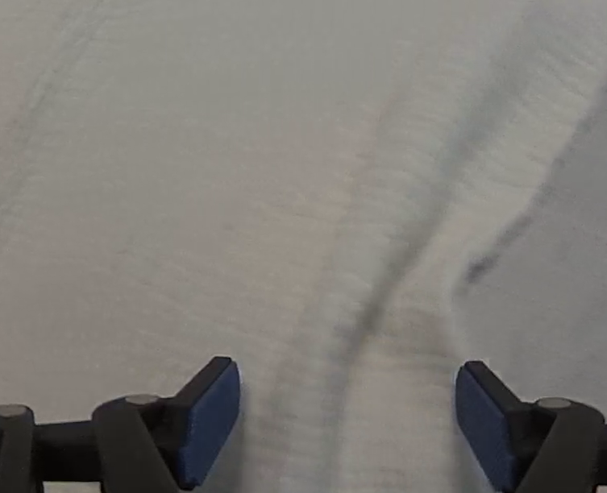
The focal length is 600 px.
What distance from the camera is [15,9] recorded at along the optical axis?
0.714ft

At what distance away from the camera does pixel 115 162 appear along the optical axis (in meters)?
0.20

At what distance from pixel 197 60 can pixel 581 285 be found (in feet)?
0.52

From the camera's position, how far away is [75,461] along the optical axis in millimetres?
90

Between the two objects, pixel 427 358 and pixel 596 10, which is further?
pixel 596 10

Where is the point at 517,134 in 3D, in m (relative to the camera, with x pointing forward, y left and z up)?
(0.203, -0.076, 0.040)

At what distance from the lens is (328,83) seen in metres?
0.21

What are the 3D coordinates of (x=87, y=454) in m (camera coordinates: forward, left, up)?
(0.090, 0.035, -0.034)

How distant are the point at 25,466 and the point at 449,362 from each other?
0.14 meters

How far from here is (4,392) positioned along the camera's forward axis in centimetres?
17.9

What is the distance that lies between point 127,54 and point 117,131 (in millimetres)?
32

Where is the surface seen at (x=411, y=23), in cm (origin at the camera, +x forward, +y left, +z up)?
(21.5, -4.0, 8.4)

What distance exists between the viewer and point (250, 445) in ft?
0.57

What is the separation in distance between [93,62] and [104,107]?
2.1 cm

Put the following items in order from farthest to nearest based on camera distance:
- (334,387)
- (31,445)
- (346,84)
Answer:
1. (346,84)
2. (334,387)
3. (31,445)

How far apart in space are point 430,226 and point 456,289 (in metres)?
0.02

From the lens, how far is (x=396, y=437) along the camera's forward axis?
0.18m

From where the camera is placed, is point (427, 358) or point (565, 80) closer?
point (427, 358)

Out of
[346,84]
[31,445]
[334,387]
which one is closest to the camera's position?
[31,445]

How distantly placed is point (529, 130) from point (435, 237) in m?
0.06

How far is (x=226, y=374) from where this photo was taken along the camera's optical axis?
0.13 metres

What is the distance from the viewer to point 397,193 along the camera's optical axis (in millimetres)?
196

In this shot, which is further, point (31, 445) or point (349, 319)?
point (349, 319)
